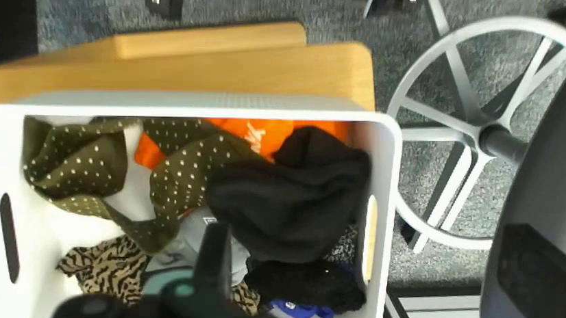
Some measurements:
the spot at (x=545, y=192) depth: 0.526 meters
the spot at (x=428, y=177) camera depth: 1.393 meters
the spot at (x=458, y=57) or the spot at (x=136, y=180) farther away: The spot at (x=458, y=57)
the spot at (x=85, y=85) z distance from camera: 0.576 meters
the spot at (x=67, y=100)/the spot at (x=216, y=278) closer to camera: The spot at (x=216, y=278)
